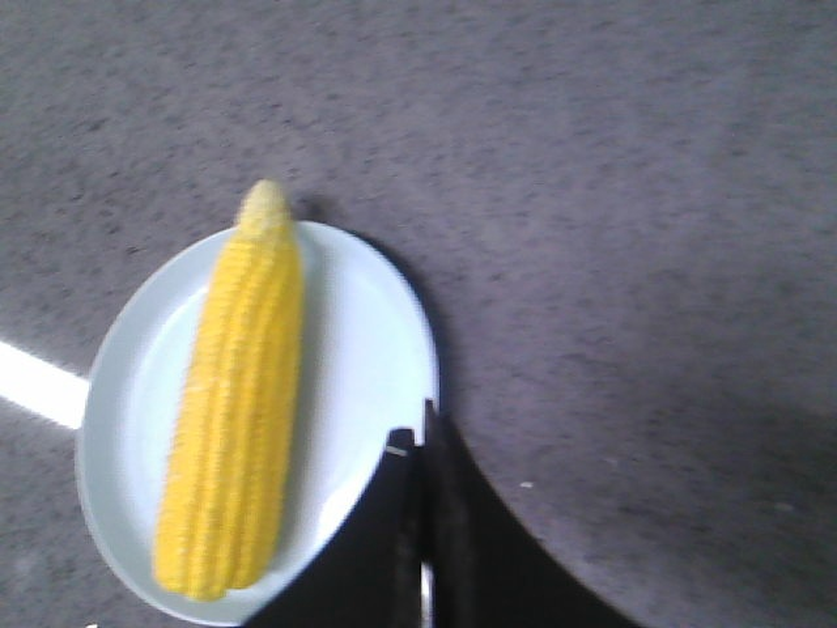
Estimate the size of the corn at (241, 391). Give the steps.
Physical span ≈ 18.3 cm
Edges: (204, 599), (278, 188)
Span in pixels = √((278 − 204)² + (599 − 188)²) = 418 px
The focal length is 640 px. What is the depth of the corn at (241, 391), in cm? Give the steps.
Depth = focal length × physical span / span in pixels = 640 × 18.3 / 418 = 28.0 cm
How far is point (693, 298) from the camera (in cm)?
28.0
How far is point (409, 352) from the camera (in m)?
0.295
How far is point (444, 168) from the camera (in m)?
0.330
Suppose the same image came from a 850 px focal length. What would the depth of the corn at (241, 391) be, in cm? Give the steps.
Depth = focal length × physical span / span in pixels = 850 × 18.3 / 418 = 37.2 cm
